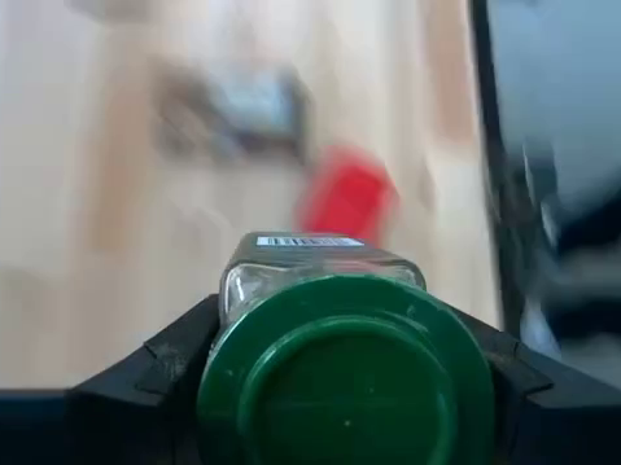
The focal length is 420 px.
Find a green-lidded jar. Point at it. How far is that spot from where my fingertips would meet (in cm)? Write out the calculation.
Where the fingertips would meet: at (312, 309), depth ~ 11.0 cm
Green-lidded jar: at (346, 382), depth ~ 6.4 cm
Ahead = object depth - fingertip depth = 6.4 - 11.0 = -4.6 cm
Right of the fingertips ~ 0.1 cm
Down from the fingertips ~ 0.3 cm
Total distance = sqrt(ahead**2 + right**2 + down**2) = sqrt((-4.6)**2 + 0.1**2 + 0.3**2) = 4.6 cm
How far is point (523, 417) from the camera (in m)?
0.061
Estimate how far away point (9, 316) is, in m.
0.307
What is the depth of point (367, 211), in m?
0.267
